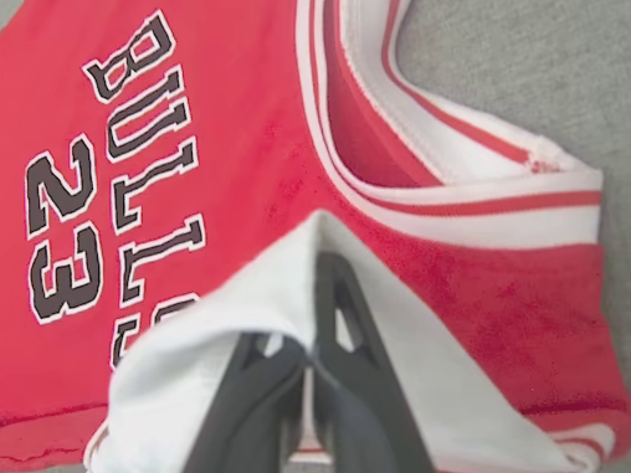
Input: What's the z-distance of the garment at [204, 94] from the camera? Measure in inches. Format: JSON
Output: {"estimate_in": 10.0}
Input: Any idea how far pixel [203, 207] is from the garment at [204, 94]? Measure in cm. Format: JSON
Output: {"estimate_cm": 4.7}
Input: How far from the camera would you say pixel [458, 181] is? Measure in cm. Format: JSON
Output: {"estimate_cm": 16.9}
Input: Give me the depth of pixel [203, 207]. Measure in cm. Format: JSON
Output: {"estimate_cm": 25.3}
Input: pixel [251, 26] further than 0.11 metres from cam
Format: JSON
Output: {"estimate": true}
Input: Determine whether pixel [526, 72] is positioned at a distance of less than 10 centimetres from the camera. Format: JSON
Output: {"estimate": false}
